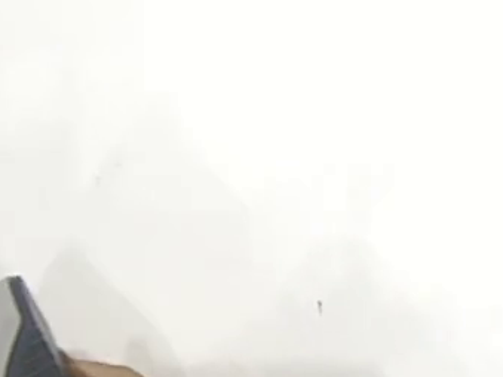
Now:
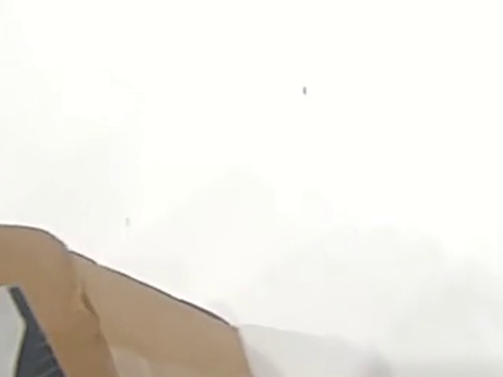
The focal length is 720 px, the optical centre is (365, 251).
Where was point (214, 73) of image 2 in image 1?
[455, 125]
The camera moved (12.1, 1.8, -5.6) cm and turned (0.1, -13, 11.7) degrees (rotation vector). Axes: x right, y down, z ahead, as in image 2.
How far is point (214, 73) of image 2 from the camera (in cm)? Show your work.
Match in image 1: (455, 125)
Lens distortion: small
With the camera's turn undone = (455, 125) rotated by (-0.1, 13, -11.7) degrees = (598, 86)
Disparity in x = 598 - 214 = 384 px
Pixels from centre = 598 - 365 = 233 px
Depth = (focal length * move right - pixels from centre * move ahead) / disparity = (720 * 12.1 - 233 * (-5.6)) / 384 = (8712 - (-1304.8)) / 384 = 10016.8 / 384 = 26.1 cm
